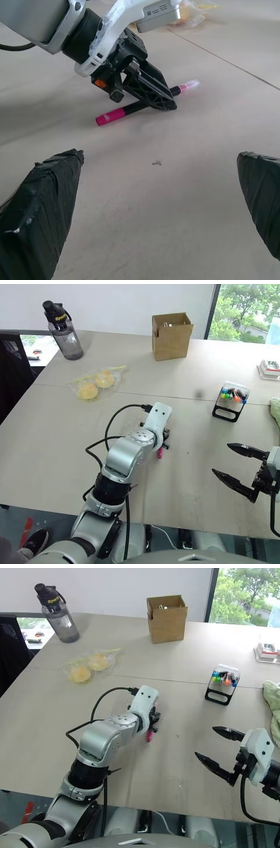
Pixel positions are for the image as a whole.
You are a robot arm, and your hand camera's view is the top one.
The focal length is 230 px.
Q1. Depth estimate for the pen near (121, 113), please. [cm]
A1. approx. 25.7 cm

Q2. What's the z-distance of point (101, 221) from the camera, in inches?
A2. approx. 6.8 in

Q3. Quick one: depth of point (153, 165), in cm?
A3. approx. 21.2 cm

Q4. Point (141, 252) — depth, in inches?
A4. approx. 6.1 in

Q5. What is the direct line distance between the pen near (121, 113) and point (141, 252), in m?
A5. approx. 0.148 m

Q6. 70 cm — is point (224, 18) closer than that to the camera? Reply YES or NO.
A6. YES

